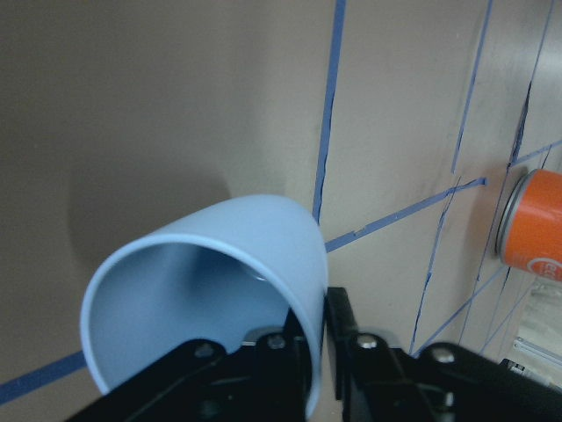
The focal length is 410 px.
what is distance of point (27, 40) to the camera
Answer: Roughly 13.3 cm.
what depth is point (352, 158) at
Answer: Roughly 29.8 cm.
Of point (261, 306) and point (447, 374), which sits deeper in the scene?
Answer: Point (261, 306).
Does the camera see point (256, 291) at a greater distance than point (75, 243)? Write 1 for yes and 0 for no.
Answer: 1
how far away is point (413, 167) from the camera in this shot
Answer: Roughly 37.7 cm.
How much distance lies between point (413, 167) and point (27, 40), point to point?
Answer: Roughly 31.5 cm.
